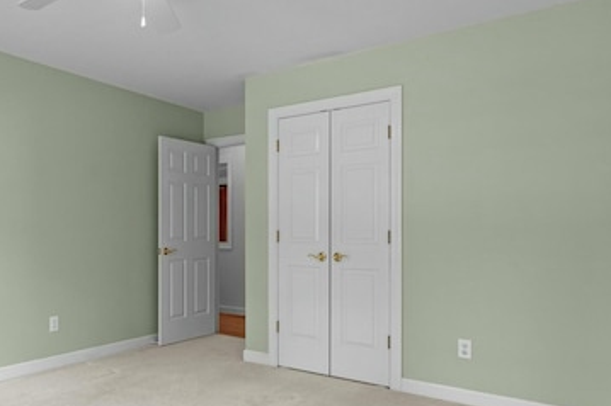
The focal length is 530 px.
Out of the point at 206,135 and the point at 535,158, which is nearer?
the point at 535,158

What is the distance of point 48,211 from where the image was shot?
3952mm

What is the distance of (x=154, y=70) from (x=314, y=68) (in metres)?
1.28

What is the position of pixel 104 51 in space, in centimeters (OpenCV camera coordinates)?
(-147, -111, 374)

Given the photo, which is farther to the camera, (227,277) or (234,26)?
(227,277)

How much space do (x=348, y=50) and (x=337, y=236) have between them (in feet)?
4.47

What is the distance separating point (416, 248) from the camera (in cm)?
378

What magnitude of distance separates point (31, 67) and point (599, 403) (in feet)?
14.3

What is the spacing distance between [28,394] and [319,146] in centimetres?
276

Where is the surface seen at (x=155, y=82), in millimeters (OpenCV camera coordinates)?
(-1324, -1059, 4558)

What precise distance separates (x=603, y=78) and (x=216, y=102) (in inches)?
128

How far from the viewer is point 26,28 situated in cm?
325

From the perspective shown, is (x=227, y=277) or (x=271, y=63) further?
(x=227, y=277)

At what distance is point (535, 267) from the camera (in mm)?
3405

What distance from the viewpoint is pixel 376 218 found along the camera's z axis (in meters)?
3.93

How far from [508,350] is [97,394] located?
2616 millimetres

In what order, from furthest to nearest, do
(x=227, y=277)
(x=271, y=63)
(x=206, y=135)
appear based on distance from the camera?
(x=227, y=277)
(x=206, y=135)
(x=271, y=63)

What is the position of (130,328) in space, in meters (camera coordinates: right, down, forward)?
(-1.63, 1.17, 4.66)

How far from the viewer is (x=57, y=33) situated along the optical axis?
3.36 metres

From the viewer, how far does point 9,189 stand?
144 inches

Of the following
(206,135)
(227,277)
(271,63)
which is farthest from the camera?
(227,277)

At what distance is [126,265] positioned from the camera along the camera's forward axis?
4.67 metres

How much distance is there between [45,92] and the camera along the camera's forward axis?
13.0 ft
